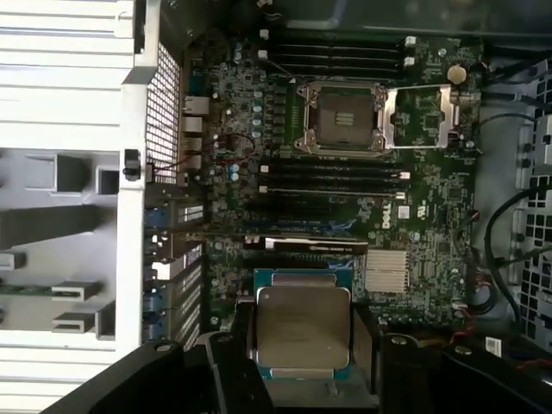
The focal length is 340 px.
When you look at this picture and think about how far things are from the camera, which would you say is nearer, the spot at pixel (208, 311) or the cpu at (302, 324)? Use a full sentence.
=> Of the cpu at (302, 324) and the spot at pixel (208, 311), the one nearer the lens is the cpu at (302, 324).
